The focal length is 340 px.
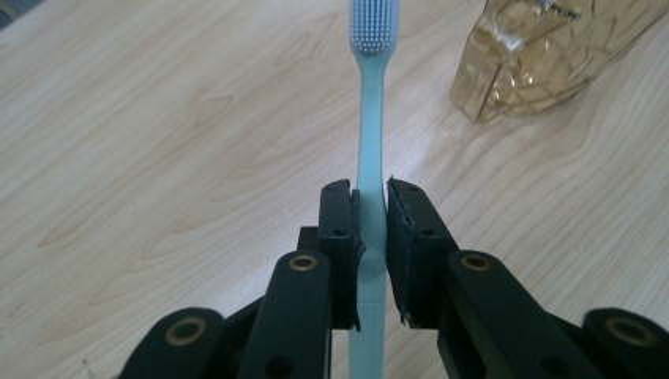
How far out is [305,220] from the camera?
207 millimetres

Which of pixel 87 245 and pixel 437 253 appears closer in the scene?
pixel 437 253

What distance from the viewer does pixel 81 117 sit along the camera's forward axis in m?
0.245

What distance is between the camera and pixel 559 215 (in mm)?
195

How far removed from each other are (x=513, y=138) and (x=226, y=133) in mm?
186

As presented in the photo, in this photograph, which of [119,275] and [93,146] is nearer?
[119,275]

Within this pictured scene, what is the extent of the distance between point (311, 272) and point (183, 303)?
0.162 m

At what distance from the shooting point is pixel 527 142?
21.0 cm

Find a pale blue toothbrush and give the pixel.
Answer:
(371, 119)

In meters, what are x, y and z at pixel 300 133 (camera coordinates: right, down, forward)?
(-0.021, -0.037, 0.226)

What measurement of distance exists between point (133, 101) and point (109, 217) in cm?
8.5

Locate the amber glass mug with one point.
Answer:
[543, 54]

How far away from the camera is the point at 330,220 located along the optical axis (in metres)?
0.084

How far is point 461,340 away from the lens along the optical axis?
0.230ft

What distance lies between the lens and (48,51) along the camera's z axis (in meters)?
0.267

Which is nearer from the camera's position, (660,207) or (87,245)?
(660,207)

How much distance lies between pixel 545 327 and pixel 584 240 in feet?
0.565

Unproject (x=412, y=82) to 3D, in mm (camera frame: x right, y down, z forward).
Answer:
(54, -72, 231)

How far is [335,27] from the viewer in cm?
25.0
